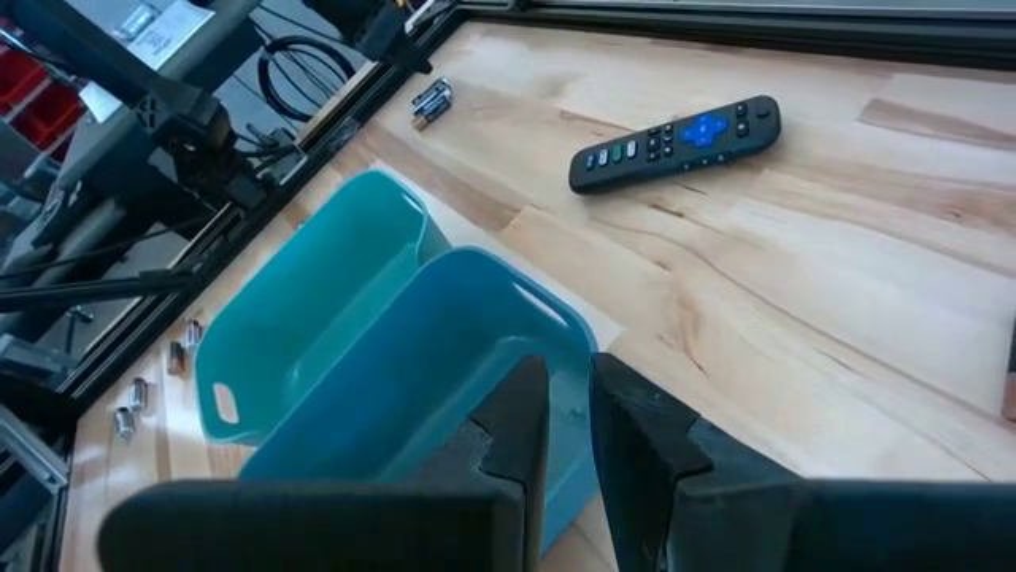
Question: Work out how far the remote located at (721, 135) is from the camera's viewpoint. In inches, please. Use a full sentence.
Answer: From the lens, the remote located at (721, 135) is about 12.6 in away.

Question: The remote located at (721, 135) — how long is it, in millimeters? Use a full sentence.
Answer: A ruler laid along the remote located at (721, 135) would read about 138 mm.

